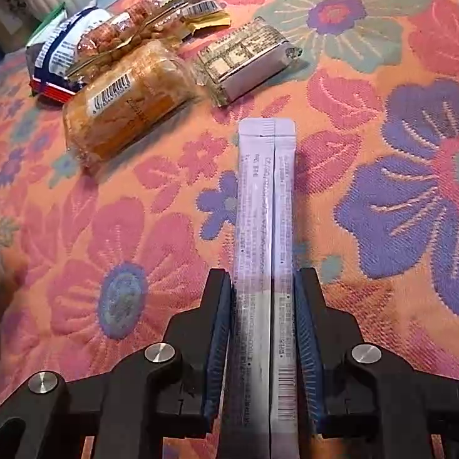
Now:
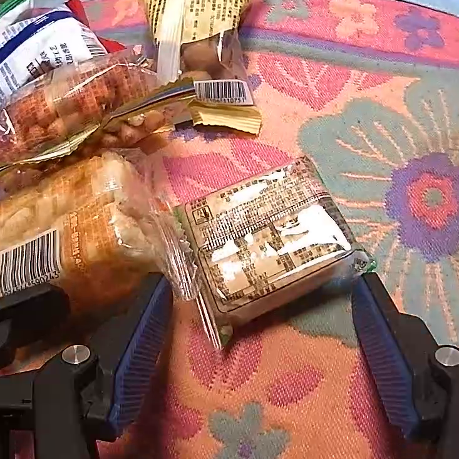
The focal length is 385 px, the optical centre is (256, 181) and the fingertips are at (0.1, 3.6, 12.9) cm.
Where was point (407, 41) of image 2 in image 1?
out of view
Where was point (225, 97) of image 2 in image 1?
[205, 10]
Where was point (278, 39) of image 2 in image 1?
out of view
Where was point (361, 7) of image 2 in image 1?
out of view
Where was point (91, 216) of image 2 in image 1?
[145, 62]
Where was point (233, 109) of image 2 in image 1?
[211, 16]
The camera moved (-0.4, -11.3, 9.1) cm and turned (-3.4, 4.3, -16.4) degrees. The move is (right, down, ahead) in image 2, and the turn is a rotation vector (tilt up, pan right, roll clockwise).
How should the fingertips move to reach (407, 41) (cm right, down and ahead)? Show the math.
In image 1: out of view, so can't triangulate
Estimated depth ≈ 18.3 cm
Right of the camera ≈ 8.0 cm
Down from the camera ≈ -7.4 cm
From the fingertips = (right, down, depth) - fingertips = (8.0, -7.4, 18.3) - (0.1, 3.6, 12.9) = (7.9, -11.0, 5.4) cm
Would closing now pinch that exact spot? no
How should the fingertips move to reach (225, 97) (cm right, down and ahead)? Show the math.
In image 1: (205, 10)
Lens distortion: too large to triangulate
Estimated depth ≈ 16.3 cm
Right of the camera = (x - centre x) × depth / focal length = (225 - 256) × 16.3 / 385 = -1.3 cm
Down from the camera = (y - centre y) × depth / focal length = (97 - 181) × 16.3 / 385 = -3.6 cm
From the fingertips = (right, down, depth) - fingertips = (-1.3, -3.6, 16.3) - (0.1, 3.6, 12.9) = (-1.4, -7.2, 3.4) cm
Would closing now pinch that exact spot? no
